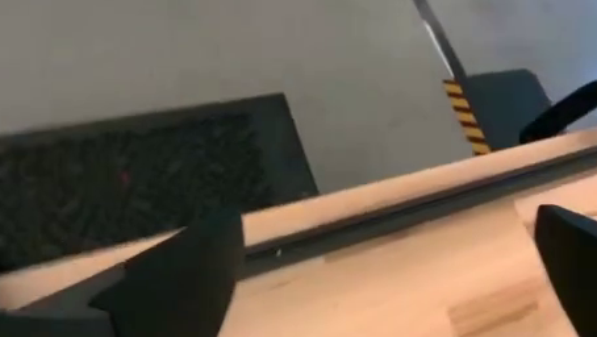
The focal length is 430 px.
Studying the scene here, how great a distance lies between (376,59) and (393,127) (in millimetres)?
260

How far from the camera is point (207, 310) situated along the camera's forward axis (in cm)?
9.0

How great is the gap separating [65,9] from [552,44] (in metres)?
1.69

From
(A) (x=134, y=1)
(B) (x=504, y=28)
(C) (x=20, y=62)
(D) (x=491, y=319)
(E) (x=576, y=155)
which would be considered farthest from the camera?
(B) (x=504, y=28)

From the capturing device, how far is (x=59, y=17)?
1.19 m

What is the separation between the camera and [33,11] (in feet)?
3.88

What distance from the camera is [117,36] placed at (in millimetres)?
1202

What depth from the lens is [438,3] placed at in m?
1.54

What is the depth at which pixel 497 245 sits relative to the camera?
1.201 ft

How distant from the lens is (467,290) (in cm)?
34.1

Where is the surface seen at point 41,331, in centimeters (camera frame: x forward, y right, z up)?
(5.1, -2.8, -1.8)

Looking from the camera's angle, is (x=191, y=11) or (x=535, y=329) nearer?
(x=535, y=329)

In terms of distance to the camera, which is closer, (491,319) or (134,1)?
(491,319)

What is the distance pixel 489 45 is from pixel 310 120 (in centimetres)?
79.5

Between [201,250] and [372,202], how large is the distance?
0.888 ft

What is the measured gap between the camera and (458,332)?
324 millimetres

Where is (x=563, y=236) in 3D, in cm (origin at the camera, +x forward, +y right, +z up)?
(8.9, 5.9, -1.5)
